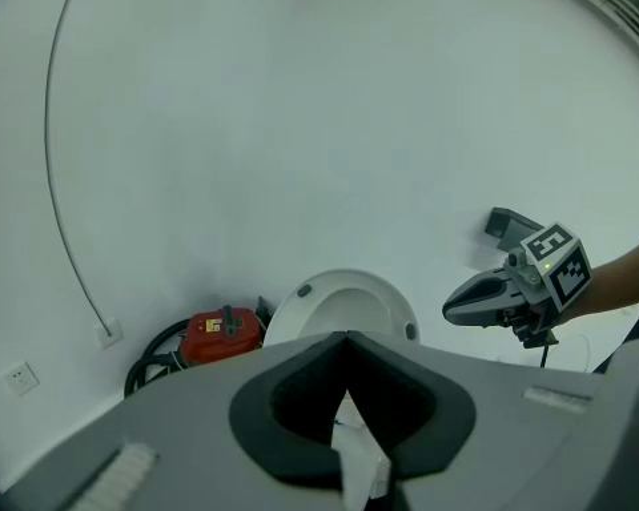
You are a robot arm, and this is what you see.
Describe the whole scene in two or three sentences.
Dark gripper jaws are in the foreground, with a grey surface and a plain pale wall beyond them. A red machine with black hoses or cables sits by the wall next to a round white object, and a cable runs down to a wall outlet on the left. On the right, an arm reaches in beside a grey and black device carrying square black-and-white markers.

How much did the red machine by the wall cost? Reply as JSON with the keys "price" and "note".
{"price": null, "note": "The photo doesn't show what the red machine cost, so I can't tell."}

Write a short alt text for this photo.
A gripper's-eye view of a room with a pale wall, where a person's arm is visible beside a second handheld device with black-and-white markers.

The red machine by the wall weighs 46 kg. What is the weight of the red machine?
46 kg

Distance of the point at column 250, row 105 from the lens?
0.717 m.

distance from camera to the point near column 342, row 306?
0.482 m.

